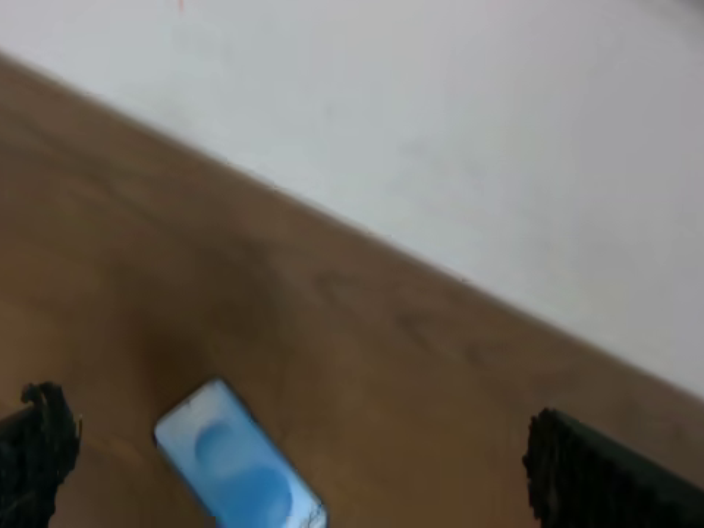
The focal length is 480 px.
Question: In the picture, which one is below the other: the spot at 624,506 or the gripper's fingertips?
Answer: the spot at 624,506

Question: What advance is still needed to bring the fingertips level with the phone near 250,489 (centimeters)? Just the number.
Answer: 19.9

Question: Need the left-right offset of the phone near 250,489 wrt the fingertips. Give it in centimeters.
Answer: left: 4.2

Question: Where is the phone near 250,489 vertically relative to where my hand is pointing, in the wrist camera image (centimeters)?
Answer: down: 26.5

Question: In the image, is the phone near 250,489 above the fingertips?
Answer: no

